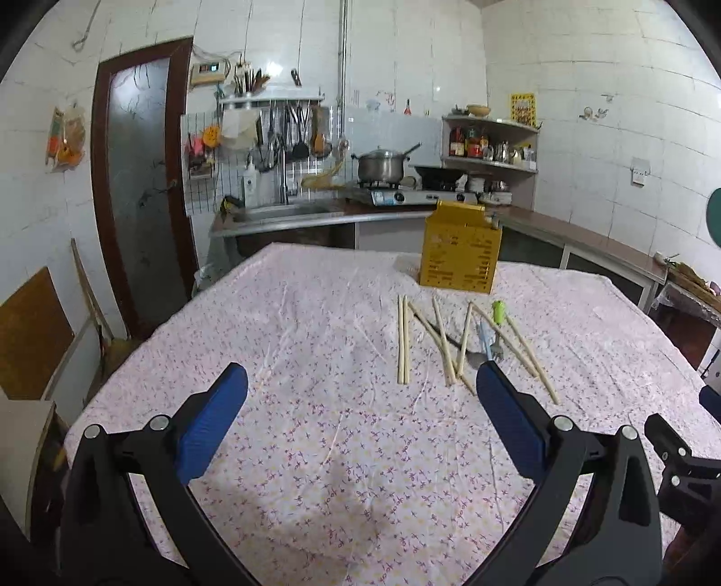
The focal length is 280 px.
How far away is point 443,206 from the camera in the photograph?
553mm

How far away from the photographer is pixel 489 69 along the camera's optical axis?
1677 millimetres

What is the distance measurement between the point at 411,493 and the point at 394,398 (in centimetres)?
11.8

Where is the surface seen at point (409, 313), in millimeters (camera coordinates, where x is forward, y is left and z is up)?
(462, -83, -43)

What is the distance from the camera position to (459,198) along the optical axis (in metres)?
1.459

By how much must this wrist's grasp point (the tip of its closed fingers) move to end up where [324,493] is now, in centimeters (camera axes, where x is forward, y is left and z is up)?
(5.4, 3.0, -13.6)

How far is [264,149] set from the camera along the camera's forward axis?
4.440 ft

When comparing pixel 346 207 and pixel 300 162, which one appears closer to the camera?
pixel 346 207

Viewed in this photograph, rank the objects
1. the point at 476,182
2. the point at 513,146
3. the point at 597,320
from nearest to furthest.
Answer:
the point at 597,320 < the point at 513,146 < the point at 476,182

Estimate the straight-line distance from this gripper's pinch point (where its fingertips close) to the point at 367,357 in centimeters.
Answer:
23.1

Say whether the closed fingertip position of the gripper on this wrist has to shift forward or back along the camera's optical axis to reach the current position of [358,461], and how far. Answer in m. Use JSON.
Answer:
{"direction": "forward", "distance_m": 0.087}

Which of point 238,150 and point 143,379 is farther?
point 238,150

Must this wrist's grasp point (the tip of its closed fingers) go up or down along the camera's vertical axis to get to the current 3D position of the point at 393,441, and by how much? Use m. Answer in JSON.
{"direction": "down", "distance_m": 0.113}

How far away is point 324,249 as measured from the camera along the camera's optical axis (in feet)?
2.425

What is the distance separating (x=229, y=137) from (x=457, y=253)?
1247 millimetres

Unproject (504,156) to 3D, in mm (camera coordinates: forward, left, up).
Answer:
(1637, -1024, 932)

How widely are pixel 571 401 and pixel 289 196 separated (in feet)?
4.926

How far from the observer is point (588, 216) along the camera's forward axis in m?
1.360

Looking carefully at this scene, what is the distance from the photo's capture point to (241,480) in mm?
184

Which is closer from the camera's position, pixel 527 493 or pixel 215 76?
pixel 527 493

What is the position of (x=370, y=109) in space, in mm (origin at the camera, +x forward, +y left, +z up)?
(1532, -67, 1147)

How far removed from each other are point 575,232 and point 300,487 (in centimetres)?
170.4

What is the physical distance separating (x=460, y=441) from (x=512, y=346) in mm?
192

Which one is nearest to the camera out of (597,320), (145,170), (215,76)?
(597,320)

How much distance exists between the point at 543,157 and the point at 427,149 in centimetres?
89.7

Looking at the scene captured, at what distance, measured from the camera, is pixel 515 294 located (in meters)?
0.528

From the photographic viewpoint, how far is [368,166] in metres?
1.337
